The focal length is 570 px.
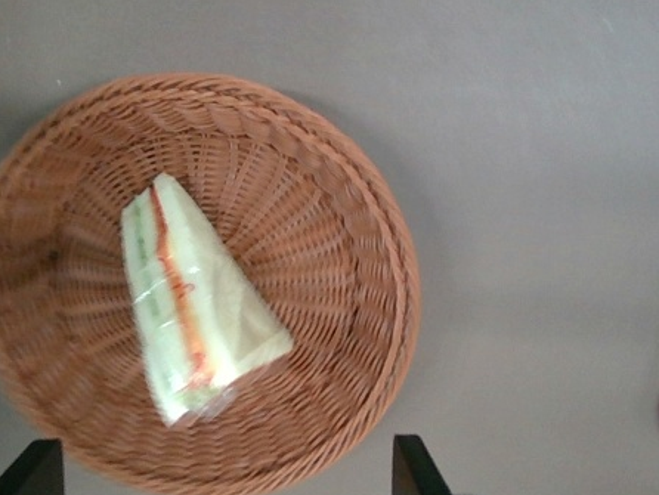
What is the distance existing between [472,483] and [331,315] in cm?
19.0

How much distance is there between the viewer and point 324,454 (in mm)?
399

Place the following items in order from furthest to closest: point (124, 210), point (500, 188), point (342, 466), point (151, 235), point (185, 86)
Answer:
point (342, 466) → point (500, 188) → point (124, 210) → point (151, 235) → point (185, 86)

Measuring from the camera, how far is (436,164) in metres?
0.401

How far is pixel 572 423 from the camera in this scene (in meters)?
0.460

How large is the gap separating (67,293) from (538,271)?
0.343m

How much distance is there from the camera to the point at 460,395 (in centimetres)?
45.1

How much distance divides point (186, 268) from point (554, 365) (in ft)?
0.949

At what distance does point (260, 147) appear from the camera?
0.381 m

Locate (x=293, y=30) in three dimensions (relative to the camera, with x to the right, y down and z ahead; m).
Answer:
(-0.024, -0.145, 0.374)

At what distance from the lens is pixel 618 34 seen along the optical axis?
0.379 metres

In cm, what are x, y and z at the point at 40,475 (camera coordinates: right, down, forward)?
(-6.5, 5.1, 12.8)

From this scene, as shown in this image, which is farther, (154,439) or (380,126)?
(154,439)

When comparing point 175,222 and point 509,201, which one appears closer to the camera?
point 175,222

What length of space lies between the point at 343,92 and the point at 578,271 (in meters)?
0.215

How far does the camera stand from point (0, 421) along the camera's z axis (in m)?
0.452

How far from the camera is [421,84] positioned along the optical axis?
0.385m

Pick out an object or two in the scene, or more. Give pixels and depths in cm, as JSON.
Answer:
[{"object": "sandwich", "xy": [188, 306], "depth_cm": 32.1}, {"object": "basket", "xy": [327, 210], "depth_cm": 39.3}]
